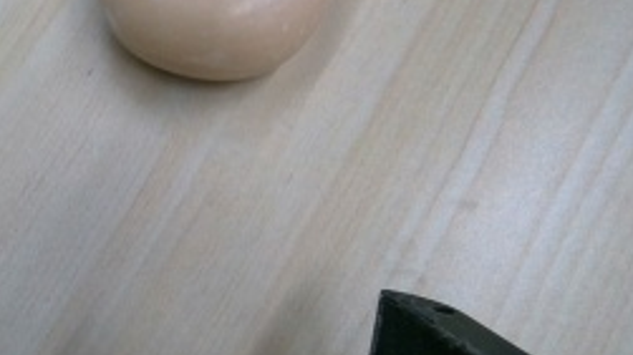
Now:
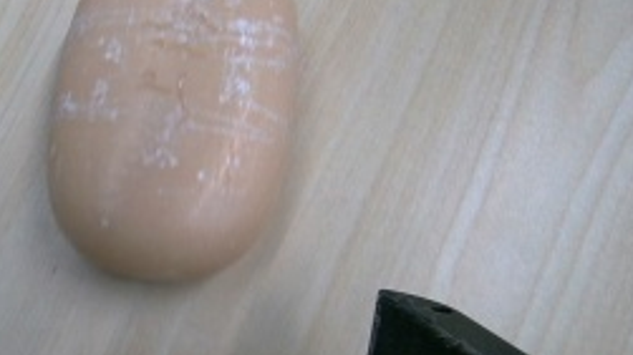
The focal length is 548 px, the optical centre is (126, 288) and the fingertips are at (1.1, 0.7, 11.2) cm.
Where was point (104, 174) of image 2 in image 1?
out of view
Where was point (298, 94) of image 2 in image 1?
out of view
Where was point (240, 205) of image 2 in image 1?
out of view
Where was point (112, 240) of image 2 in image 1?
[159, 11]
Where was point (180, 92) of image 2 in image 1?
out of view
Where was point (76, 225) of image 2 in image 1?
out of view
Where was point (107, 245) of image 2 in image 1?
[152, 19]
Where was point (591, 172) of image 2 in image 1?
out of view
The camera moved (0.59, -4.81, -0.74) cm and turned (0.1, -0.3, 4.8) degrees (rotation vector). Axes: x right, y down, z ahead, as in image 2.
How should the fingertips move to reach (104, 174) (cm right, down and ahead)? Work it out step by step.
Match in image 1: out of view, so can't triangulate
Estimated depth ≈ 12.1 cm
Right of the camera = (x - centre x) × depth / focal length = (104 - 126) × 12.1 / 548 = -0.5 cm
Down from the camera = (y - centre y) × depth / focal length = (174 - 288) × 12.1 / 548 = -2.5 cm
From the fingertips = (right, down, depth) - fingertips = (-0.5, -2.5, 12.1) - (1.1, 0.7, 11.2) = (-1.6, -3.2, 0.9) cm
Would closing now pinch that exact spot? no
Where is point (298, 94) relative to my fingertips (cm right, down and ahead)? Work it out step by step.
Match in image 1: out of view, so can't triangulate
Estimated depth ≈ 14.8 cm
Right of the camera = (x - centre x) × depth / focal length = (298 - 126) × 14.8 / 548 = 4.6 cm
Down from the camera = (y - centre y) × depth / focal length = (94 - 288) × 14.8 / 548 = -5.2 cm
From the fingertips = (right, down, depth) - fingertips = (4.6, -5.2, 14.8) - (1.1, 0.7, 11.2) = (3.5, -5.9, 3.6) cm
Would closing now pinch that exact spot? no
